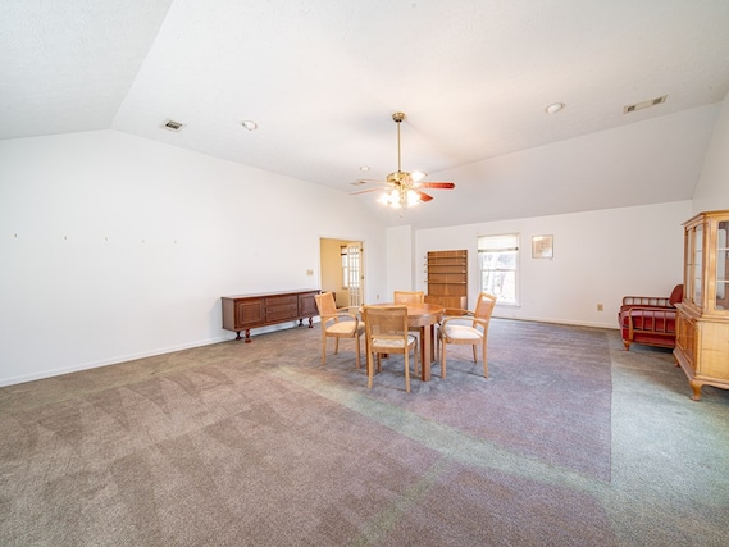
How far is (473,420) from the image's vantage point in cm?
226

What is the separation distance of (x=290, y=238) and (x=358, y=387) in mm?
3702

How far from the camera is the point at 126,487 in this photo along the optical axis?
1.72 m

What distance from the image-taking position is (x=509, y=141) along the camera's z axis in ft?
13.0

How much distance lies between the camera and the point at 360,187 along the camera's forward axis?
21.2 feet

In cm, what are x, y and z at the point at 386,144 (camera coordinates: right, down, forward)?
(33, -184, 408)

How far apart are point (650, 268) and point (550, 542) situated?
5.59m

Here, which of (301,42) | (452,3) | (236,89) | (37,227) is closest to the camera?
(452,3)

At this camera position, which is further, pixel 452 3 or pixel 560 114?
pixel 560 114

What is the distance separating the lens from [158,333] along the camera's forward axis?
4.24 meters

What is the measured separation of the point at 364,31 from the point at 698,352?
389cm

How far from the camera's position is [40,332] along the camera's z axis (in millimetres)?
3461

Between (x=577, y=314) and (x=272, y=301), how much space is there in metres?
5.78

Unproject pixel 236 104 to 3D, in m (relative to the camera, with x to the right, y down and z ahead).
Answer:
(-1.36, -1.82, 3.16)

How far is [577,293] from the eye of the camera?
545 cm

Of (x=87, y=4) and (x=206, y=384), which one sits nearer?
(x=87, y=4)

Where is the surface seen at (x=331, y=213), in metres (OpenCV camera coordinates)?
(-0.72, -1.36, 6.54)

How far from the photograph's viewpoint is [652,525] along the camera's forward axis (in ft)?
4.24

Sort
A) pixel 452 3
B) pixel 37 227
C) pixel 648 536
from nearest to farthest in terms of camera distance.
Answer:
pixel 648 536, pixel 452 3, pixel 37 227

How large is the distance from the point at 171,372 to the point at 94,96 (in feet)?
9.76

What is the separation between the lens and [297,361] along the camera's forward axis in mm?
3792

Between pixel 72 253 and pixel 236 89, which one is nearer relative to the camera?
pixel 236 89

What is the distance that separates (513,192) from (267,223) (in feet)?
15.3
